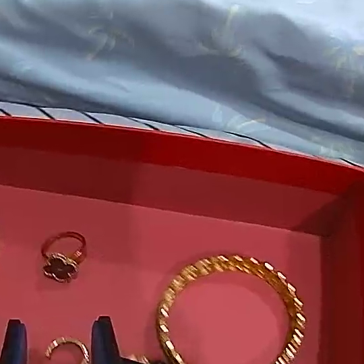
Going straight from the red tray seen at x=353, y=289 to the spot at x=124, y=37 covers 22.1 cm.
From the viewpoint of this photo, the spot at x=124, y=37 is 28.3 cm away.
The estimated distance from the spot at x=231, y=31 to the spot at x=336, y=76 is 7.8 cm.
